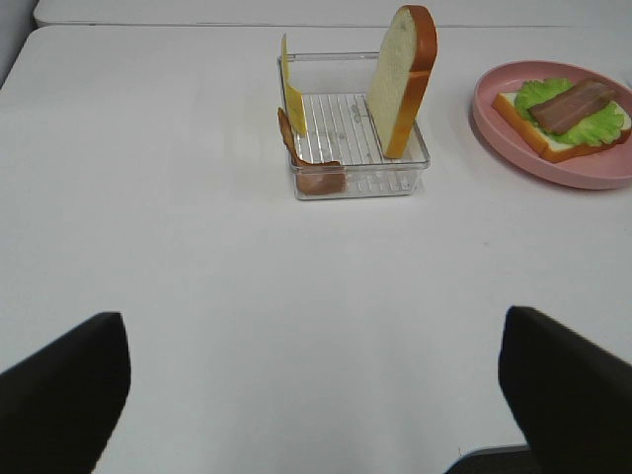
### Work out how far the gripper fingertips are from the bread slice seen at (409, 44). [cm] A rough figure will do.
40 centimetres

